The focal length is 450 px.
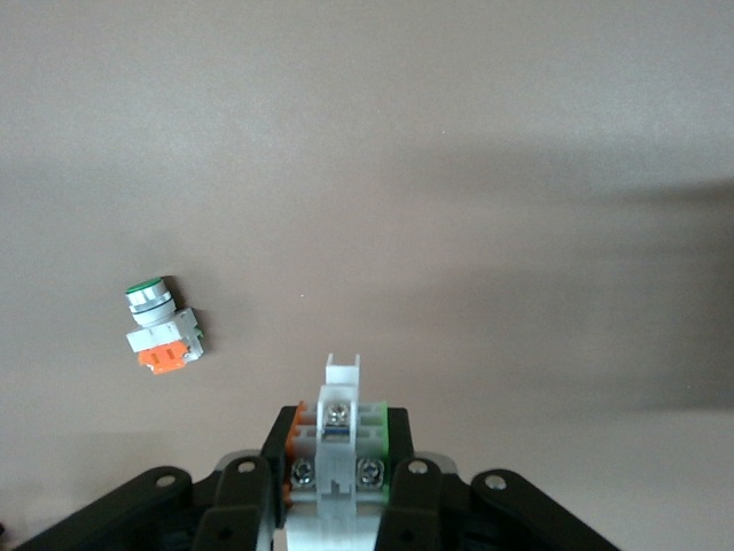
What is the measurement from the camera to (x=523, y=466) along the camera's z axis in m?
0.361

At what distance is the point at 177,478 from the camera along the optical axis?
0.110 meters

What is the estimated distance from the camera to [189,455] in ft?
1.195

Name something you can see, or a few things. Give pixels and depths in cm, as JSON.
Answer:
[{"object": "orange-red block", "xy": [163, 357], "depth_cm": 30.7}, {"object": "red button", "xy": [151, 302], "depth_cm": 30.3}]

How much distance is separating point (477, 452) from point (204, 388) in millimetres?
223

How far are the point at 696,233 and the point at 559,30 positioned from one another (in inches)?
6.55

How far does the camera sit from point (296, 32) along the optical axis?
10.70 inches

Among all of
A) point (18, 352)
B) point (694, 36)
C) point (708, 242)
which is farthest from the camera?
point (18, 352)

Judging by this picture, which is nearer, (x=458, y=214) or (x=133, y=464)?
(x=458, y=214)

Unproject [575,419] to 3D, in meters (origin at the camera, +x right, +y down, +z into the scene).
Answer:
(0.161, 0.109, 0.347)

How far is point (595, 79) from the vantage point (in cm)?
27.7

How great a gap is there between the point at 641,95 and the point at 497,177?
101mm

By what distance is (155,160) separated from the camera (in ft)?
0.970

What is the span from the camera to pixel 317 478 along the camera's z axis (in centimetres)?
12.3

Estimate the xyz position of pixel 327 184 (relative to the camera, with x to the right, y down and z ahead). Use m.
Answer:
(-0.029, -0.064, 0.298)

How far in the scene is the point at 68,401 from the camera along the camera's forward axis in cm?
35.1

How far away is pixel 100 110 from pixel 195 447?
0.853 feet

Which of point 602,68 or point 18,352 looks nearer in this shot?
point 602,68
